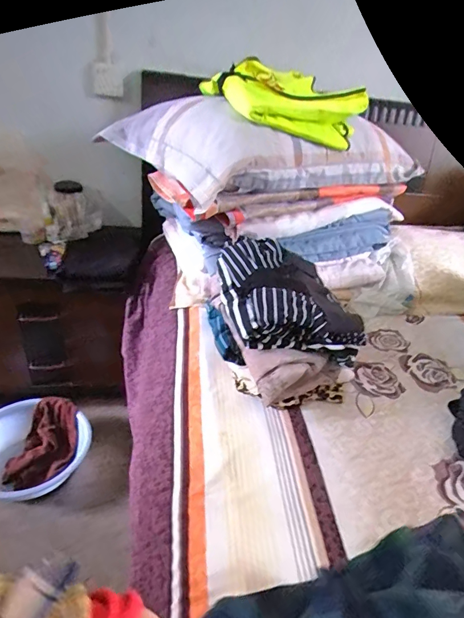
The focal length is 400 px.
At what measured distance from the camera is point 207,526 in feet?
1.755

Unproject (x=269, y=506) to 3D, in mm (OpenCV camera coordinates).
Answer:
(51, 269, 544)

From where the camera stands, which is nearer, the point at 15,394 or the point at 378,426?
the point at 378,426

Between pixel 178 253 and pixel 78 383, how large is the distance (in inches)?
24.94

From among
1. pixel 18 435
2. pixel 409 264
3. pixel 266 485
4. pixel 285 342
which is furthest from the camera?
pixel 18 435

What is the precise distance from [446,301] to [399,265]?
159mm

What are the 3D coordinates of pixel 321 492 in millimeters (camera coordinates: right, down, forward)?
(126, 258, 560)

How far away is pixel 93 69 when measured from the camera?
3.533ft

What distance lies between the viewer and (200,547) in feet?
1.678

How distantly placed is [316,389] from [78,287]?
773mm

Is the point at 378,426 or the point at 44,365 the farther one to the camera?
the point at 44,365

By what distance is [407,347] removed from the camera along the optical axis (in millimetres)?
917

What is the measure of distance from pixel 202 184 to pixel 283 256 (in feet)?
0.686

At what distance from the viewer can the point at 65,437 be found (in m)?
1.297

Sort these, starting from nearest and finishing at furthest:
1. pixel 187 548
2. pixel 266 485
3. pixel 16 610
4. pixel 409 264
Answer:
pixel 16 610 < pixel 187 548 < pixel 266 485 < pixel 409 264

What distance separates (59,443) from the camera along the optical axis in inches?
50.48

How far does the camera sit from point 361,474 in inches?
23.19

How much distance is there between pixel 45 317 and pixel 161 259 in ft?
1.347

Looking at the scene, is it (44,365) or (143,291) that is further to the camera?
(44,365)

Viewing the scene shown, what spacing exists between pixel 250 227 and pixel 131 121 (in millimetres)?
409

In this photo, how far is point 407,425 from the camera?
70.0 centimetres

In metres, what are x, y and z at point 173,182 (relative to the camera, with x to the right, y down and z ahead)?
(-0.139, -0.301, 0.953)

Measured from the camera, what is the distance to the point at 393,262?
44.85 inches
